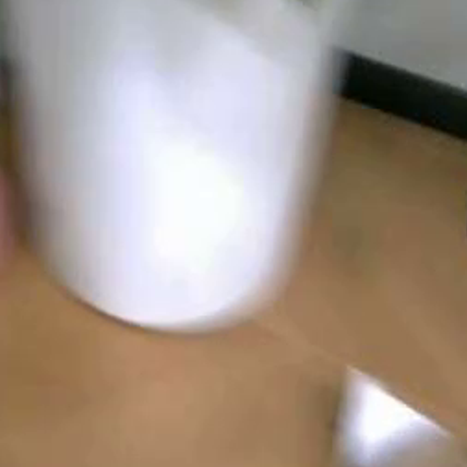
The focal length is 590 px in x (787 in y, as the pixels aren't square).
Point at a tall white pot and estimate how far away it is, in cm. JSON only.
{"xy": [178, 76], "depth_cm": 50.6}
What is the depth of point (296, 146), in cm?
61.1
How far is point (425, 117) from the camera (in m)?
0.93
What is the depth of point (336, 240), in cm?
76.7
